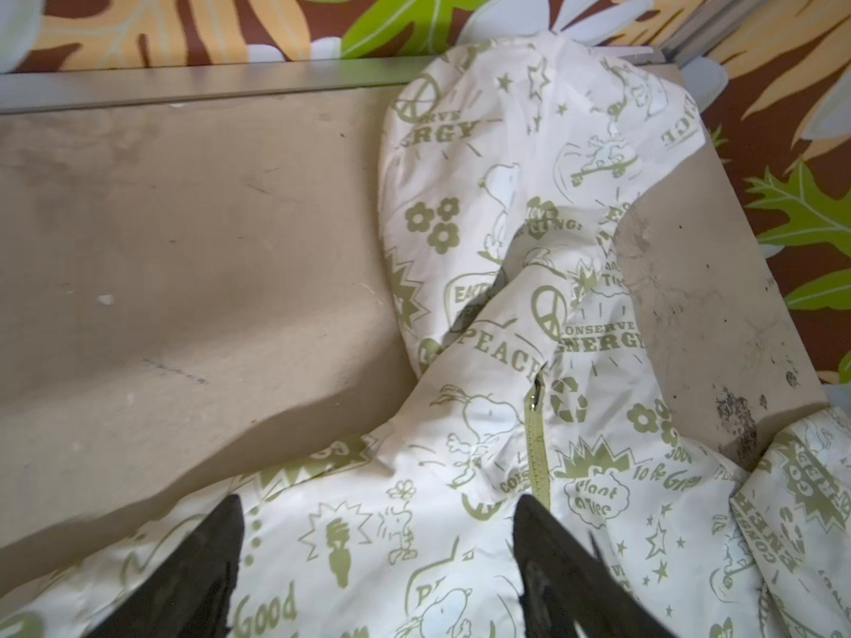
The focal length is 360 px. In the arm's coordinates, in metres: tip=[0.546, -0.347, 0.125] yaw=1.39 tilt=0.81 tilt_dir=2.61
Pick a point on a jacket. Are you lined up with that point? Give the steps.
Jacket: pixel (478, 441)
Going straight down, the gripper lands at: (323, 478)
Error right in the picture ≈ 0.068 m
Error up in the picture ≈ 0.015 m
Picture right, in the arm's axes = (cos(yaw), sin(yaw)) = (cos(1.39), sin(1.39)) = (0.180, 0.984)
Picture up, in the arm's axes = (-sin(yaw), cos(yaw)) = (-0.984, 0.180)
Move = error right × picture right + error up × picture up = 0.068 × (0.180, 0.984) + 0.015 × (-0.984, 0.180) = (-0.003, 0.070) m
Goal = tip + move = (0.546, -0.347) + (-0.003, 0.070) = (0.543, -0.277) m
Distance to move = √((-0.003)² + 0.070²) = 0.070 m
Lined up (within 0.02 m)? 0.070 ≥ 0.02, so no
